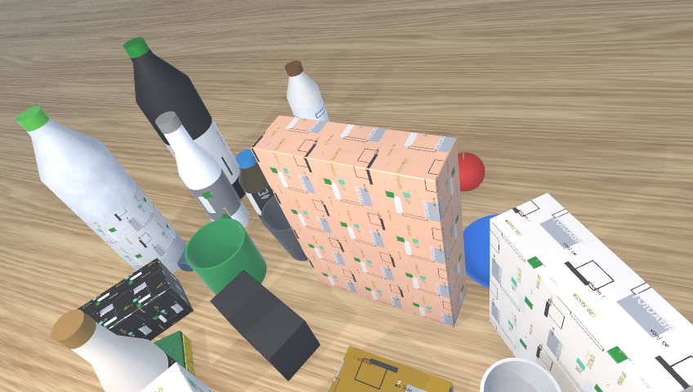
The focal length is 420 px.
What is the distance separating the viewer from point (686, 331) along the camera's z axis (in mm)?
287

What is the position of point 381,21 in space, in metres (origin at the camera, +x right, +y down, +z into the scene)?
(0.096, -0.480, 1.169)

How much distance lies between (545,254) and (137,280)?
54.7cm

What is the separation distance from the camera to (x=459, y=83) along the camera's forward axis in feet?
2.901

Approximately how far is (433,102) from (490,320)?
48.2cm

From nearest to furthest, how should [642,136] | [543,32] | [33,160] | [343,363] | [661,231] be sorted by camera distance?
[343,363] < [661,231] < [642,136] < [543,32] < [33,160]

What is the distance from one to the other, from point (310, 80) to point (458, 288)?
44.6 centimetres

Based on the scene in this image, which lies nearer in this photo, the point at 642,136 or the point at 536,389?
the point at 536,389

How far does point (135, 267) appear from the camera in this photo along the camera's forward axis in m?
0.680

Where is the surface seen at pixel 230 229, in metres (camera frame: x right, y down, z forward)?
(-0.180, 0.051, 0.656)

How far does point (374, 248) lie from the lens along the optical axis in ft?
1.556

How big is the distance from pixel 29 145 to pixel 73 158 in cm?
80.9

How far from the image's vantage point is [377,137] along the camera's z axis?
1.321 ft

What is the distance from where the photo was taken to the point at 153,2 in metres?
1.805

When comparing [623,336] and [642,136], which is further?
[642,136]

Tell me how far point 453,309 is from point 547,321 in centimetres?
15.2

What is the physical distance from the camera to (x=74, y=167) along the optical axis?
542 mm

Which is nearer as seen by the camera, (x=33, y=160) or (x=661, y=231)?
(x=661, y=231)

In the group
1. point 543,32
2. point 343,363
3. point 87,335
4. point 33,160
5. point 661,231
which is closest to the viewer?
point 87,335

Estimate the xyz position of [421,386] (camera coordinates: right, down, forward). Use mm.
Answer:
(83, 211, 469)

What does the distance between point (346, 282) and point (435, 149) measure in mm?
274

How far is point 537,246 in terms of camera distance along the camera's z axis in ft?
1.174

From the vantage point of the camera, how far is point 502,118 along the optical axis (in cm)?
77.8
